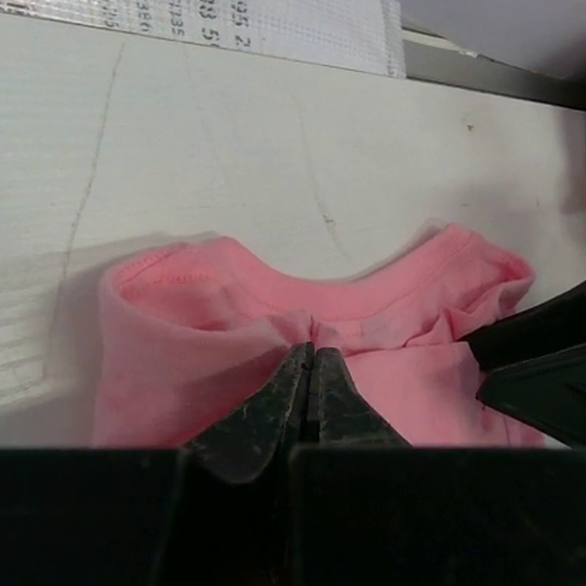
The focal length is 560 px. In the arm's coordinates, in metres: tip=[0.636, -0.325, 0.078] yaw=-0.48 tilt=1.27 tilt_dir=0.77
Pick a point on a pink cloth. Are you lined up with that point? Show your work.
Pink cloth: pixel (199, 319)
Where the gripper would land if lowered vertically: (258, 366)
Gap right in the image ≈ -0.014 m
Gap up in the image ≈ 0.014 m
Image right, in the arm's axes = (cos(yaw), sin(yaw)) = (cos(-0.48), sin(-0.48)) = (0.887, -0.462)
Image up, in the arm's axes = (-sin(yaw), cos(yaw)) = (0.462, 0.887)
Move = gap right × image right + gap up × image up = -0.014 × (0.887, -0.462) + 0.014 × (0.462, 0.887) = (-0.006, 0.019) m
New position = tip + move = (0.636, -0.325) + (-0.006, 0.019) = (0.630, -0.306) m
Distance to move = √((-0.006)² + 0.019²) = 0.01992 m
Lined up (within 0.02 m)? 0.01992 < 0.02, so yes
